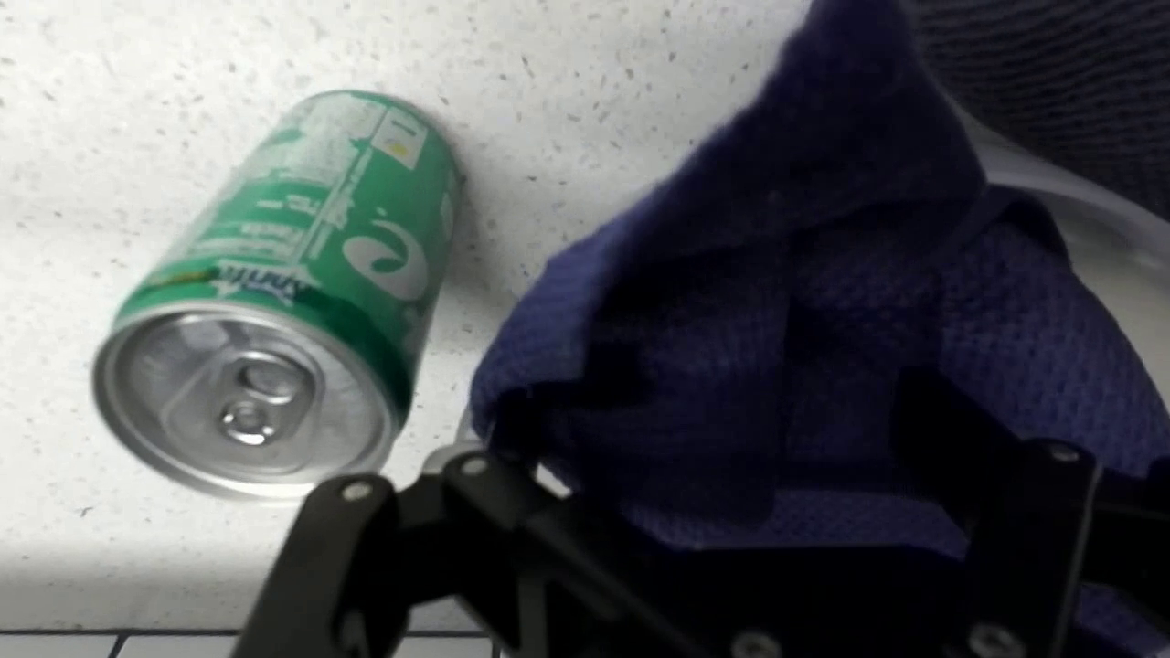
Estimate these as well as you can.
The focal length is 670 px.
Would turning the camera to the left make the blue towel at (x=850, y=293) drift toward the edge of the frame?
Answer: yes
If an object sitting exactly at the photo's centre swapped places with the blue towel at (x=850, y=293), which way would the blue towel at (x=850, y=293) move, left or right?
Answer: left
